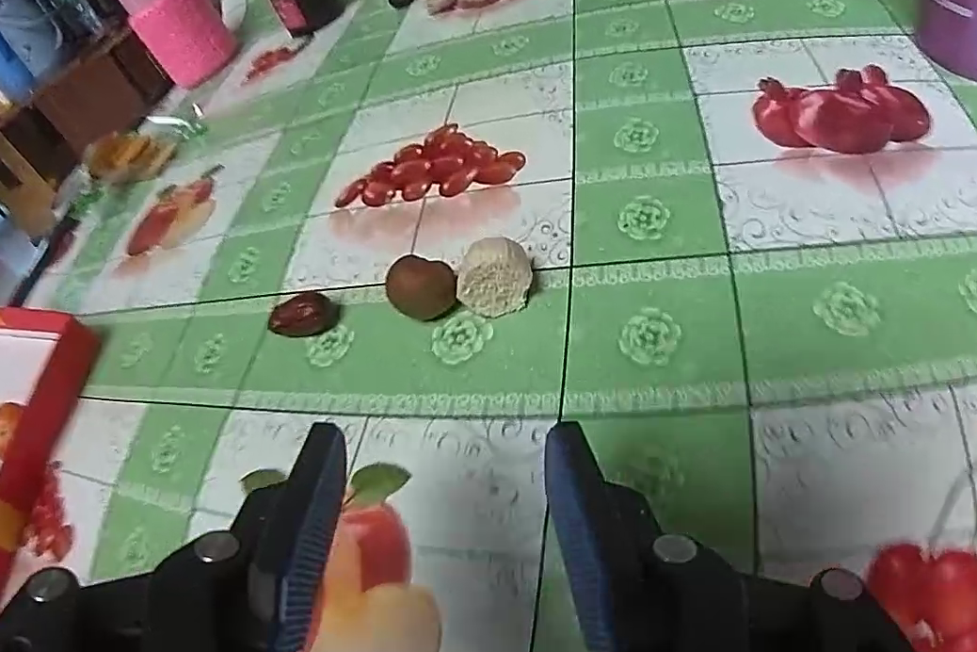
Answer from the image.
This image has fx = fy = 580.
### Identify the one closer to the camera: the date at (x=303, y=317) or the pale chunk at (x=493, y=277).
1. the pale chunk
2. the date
1. the pale chunk

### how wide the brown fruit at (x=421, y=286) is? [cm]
2.6 centimetres

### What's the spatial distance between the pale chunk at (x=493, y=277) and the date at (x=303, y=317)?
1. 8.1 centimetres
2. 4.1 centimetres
1. 8.1 centimetres

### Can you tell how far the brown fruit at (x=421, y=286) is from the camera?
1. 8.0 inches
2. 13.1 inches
1. 8.0 inches

